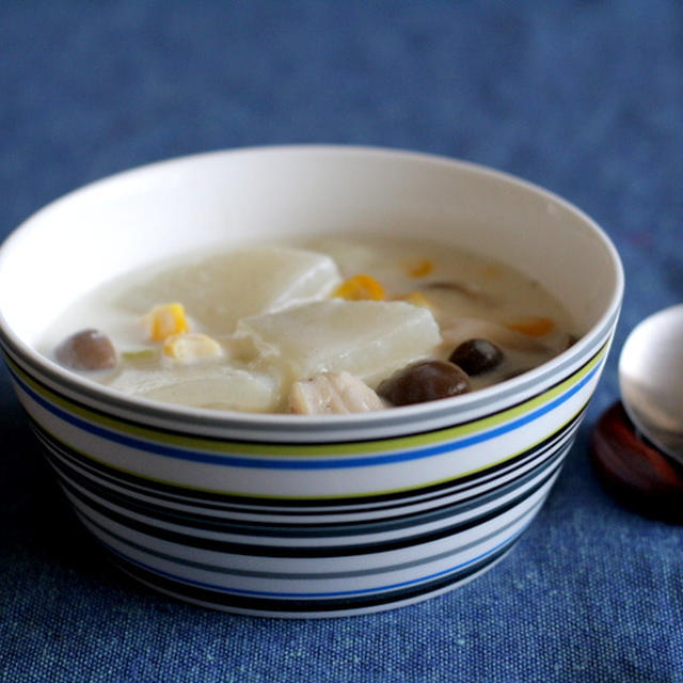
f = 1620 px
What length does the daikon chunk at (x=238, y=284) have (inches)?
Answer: 2.0 in.
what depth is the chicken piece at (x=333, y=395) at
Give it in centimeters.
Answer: 31.5 cm.
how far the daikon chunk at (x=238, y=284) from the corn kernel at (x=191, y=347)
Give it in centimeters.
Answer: 3.6 cm.
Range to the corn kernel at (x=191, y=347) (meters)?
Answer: 0.343 m.
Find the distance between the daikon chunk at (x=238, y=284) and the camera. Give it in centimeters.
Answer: 37.5 cm.
